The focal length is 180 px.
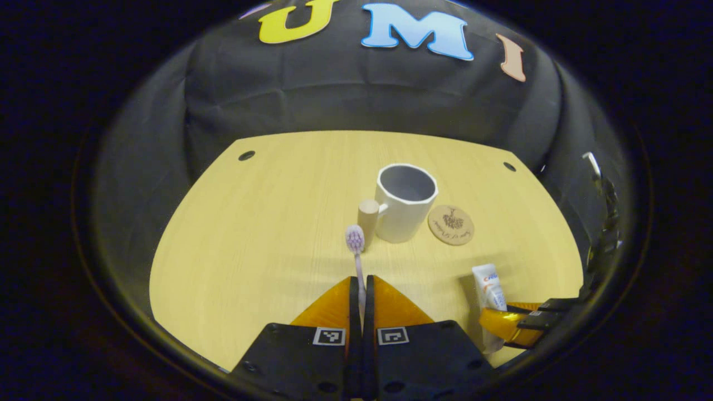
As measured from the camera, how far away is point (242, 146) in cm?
52.6

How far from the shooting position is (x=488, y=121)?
49.4cm

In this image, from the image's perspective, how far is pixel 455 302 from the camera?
0.203m

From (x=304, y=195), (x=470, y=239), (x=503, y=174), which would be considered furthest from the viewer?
(x=503, y=174)

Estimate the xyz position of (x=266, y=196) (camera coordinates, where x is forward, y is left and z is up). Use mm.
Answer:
(350, 194, 19)

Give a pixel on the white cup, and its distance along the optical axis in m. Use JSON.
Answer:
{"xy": [405, 201], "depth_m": 0.211}

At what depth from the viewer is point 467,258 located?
0.257m

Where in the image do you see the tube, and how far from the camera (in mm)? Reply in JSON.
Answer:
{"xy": [489, 288], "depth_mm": 153}

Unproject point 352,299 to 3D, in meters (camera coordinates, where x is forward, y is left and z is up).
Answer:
(0.103, 0.002, -0.072)

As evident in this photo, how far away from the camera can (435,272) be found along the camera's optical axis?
0.798ft

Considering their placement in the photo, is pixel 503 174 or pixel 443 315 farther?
pixel 503 174

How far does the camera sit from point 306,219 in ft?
1.026

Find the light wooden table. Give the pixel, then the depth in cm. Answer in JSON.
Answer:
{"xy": [267, 234], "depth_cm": 28.6}

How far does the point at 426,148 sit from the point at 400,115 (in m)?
0.171

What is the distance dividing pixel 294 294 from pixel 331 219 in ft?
0.529

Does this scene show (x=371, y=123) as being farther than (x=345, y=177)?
Yes

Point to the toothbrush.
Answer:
(356, 253)

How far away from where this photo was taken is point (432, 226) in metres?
0.300

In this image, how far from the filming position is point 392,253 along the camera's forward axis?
10.63 inches

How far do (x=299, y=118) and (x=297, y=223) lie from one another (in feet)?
1.619

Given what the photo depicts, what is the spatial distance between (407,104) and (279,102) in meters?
0.460
